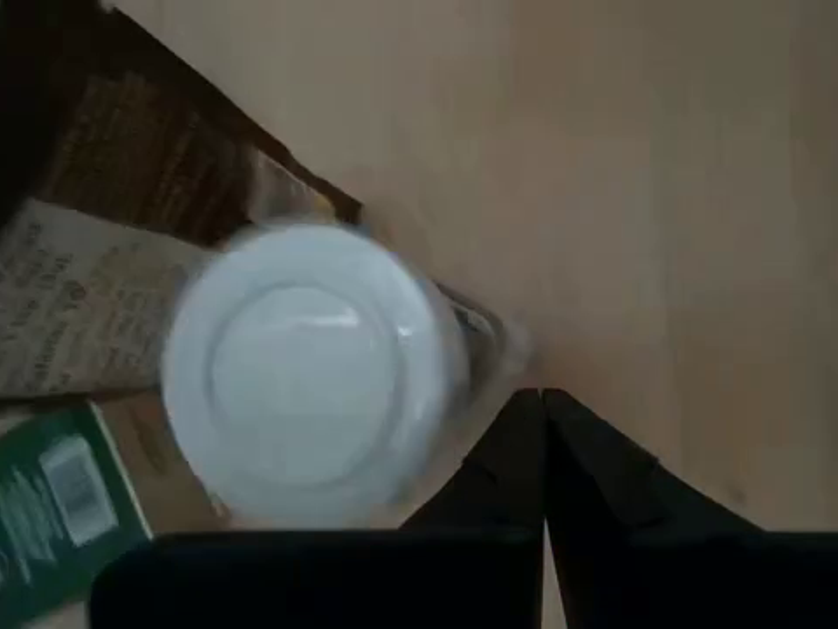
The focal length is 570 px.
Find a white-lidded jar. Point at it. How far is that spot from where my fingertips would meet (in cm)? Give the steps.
Where the fingertips would meet: at (543, 414), depth ≈ 10.9 cm
White-lidded jar: at (309, 371), depth ≈ 8.4 cm
Ahead = object depth - fingertip depth = 8.4 - 10.9 = -2.5 cm
Right of the fingertips ≈ -3.7 cm
Down from the fingertips ≈ -1.1 cm
Total distance = √(ahead² + right² + down²) = √((-2.5)² + (-3.7)² + (-1.1)²) = 4.6 cm
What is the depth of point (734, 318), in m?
0.17
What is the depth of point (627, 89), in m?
0.18
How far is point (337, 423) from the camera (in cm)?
8.3
